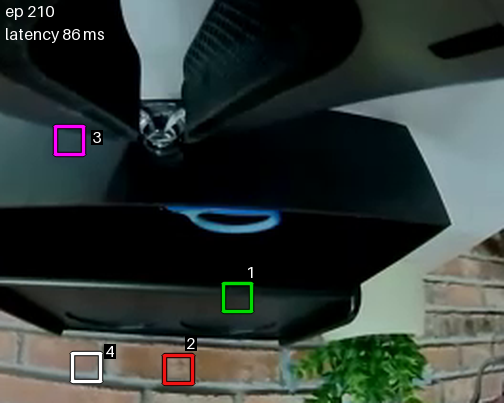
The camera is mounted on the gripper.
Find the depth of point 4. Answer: 289 millimetres
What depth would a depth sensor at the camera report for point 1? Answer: 170 millimetres
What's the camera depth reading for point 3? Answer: 110 millimetres
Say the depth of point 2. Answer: 326 millimetres
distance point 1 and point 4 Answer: 281 millimetres
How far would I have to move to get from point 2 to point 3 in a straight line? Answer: 330 millimetres
